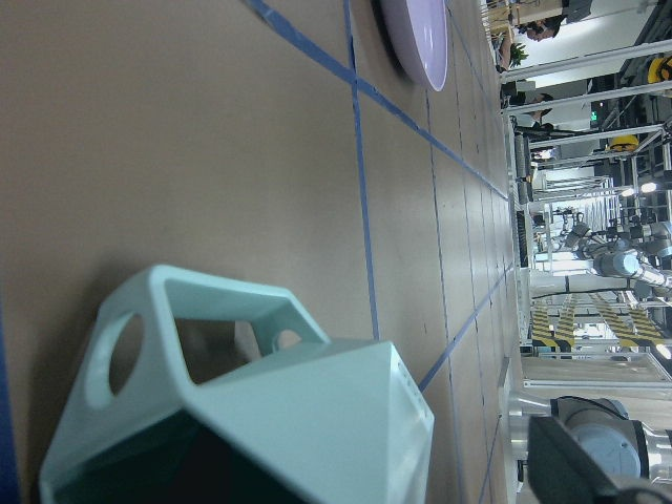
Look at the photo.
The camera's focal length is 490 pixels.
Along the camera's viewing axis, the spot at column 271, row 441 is 9.2 cm out.
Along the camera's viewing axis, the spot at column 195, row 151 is 16.6 cm out.
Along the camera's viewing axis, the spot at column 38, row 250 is 11.1 cm out.
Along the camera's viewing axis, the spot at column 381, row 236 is 35.3 cm out.
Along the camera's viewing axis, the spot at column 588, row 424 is 91.8 cm out.
